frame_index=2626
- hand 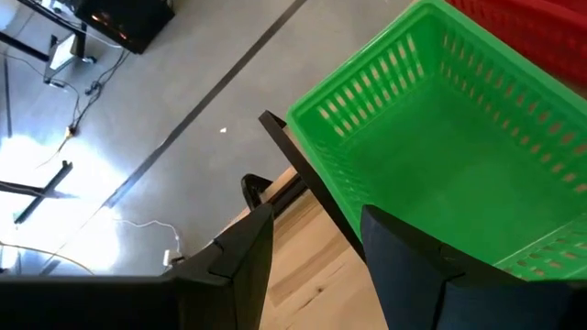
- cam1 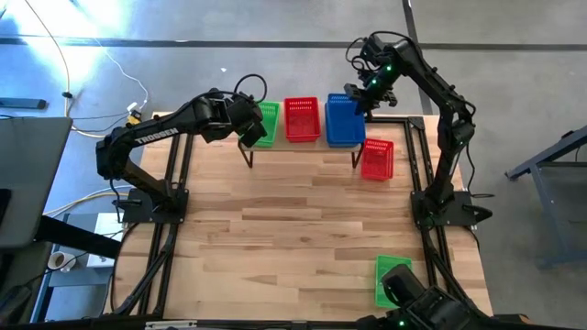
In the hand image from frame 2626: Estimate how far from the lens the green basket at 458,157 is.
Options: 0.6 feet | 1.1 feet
0.6 feet
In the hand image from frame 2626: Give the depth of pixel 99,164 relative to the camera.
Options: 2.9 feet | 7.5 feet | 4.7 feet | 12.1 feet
7.5 feet
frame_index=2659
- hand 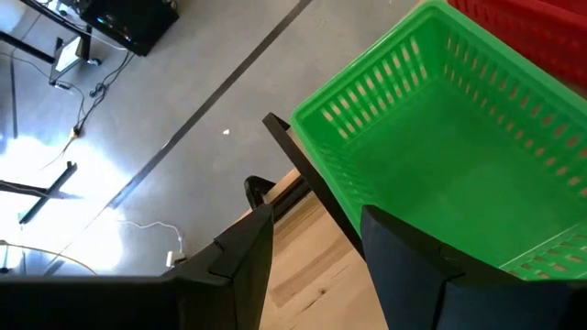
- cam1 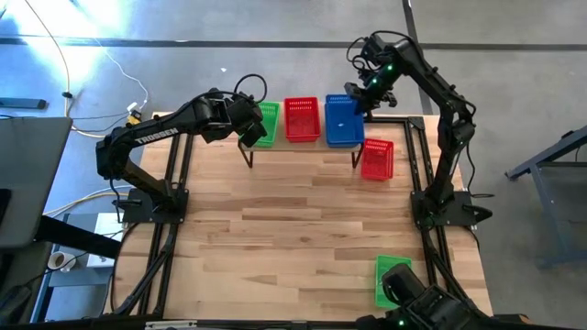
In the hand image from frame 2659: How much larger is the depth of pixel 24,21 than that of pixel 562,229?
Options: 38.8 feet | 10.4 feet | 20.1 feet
10.4 feet
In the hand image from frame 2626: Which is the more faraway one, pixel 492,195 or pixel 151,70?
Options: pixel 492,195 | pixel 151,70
pixel 151,70
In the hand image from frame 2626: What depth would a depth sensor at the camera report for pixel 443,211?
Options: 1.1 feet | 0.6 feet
0.6 feet
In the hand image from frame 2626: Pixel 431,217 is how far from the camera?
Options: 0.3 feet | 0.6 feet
0.6 feet
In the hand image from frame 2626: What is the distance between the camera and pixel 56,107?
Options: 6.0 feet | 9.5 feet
9.5 feet
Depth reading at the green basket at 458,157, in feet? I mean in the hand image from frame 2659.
0.6 feet
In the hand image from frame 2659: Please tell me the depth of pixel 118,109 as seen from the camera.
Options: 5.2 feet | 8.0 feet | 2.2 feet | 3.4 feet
8.0 feet
